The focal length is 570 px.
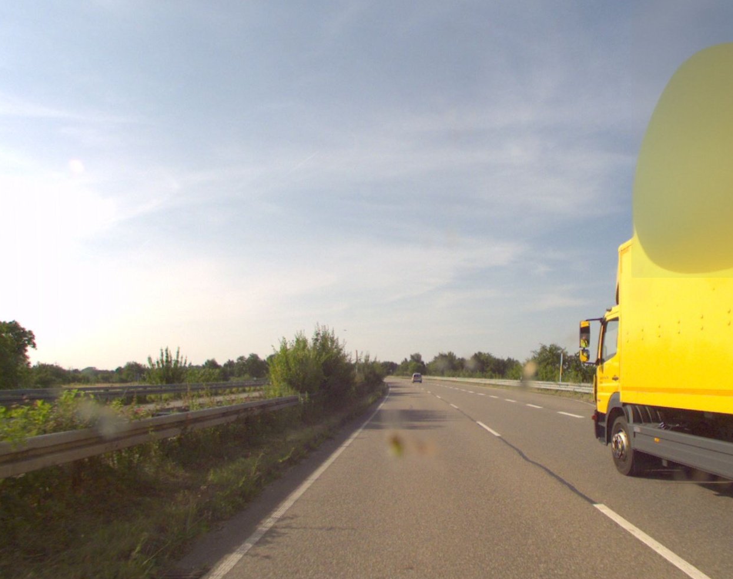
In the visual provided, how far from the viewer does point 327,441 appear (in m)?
13.4

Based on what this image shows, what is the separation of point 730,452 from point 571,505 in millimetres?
1751

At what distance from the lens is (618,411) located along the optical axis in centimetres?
828

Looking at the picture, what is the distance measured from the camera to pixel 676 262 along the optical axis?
6247 millimetres

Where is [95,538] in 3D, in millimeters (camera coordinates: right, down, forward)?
(-2155, 1976, 4513)

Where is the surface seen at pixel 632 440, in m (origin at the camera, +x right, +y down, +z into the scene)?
(3.84, 2.13, 7.71)

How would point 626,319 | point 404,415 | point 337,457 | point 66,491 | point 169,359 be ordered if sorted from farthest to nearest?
point 169,359, point 404,415, point 337,457, point 626,319, point 66,491

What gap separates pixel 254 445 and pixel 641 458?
694cm

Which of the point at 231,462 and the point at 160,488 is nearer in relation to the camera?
the point at 160,488

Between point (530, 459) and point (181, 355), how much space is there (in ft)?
133

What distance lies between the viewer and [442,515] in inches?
228

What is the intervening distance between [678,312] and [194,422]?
6.84 meters

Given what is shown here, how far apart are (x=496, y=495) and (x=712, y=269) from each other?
348 cm

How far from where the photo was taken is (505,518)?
5511 millimetres

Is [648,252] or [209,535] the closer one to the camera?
[209,535]

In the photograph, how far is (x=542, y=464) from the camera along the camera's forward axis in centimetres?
870

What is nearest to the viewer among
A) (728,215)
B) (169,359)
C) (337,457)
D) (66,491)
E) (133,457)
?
(728,215)

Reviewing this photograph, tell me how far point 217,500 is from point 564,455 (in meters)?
6.50

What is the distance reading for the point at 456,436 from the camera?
13587mm

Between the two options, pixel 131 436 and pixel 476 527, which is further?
pixel 131 436

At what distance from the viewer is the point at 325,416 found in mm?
16786

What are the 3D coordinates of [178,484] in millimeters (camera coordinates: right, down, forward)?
(-2328, 2428, 7086)

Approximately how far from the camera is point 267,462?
28.7 ft
